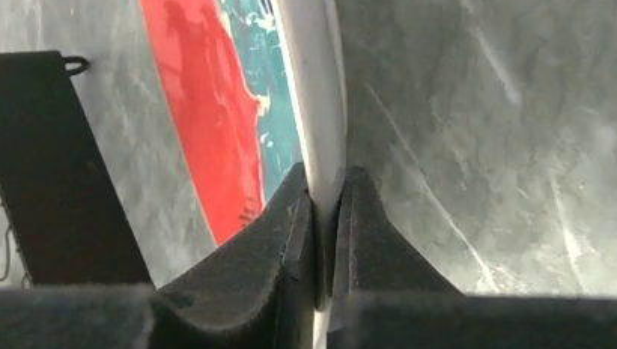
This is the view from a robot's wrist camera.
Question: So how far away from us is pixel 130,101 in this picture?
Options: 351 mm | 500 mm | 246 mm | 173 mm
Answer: 351 mm

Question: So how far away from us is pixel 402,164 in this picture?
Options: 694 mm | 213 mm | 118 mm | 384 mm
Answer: 213 mm

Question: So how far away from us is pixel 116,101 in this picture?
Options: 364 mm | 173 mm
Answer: 364 mm

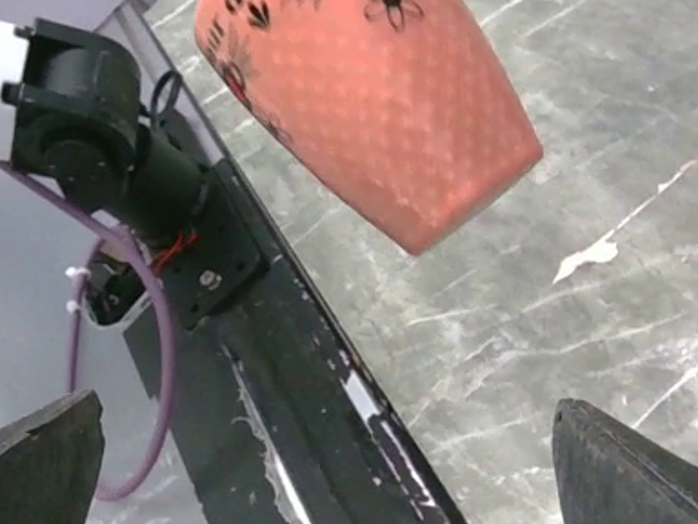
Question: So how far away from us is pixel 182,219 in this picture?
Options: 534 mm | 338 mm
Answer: 534 mm

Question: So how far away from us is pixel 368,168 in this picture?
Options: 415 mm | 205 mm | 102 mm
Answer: 205 mm

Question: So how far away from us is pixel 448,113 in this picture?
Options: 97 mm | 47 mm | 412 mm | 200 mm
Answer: 200 mm

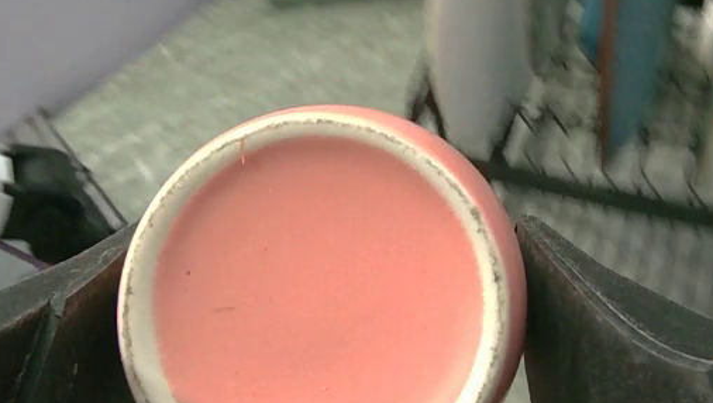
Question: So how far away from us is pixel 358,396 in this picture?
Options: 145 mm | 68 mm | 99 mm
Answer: 99 mm

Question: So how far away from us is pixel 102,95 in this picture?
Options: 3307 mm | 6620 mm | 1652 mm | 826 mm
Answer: 826 mm

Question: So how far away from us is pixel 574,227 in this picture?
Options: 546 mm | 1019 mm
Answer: 546 mm

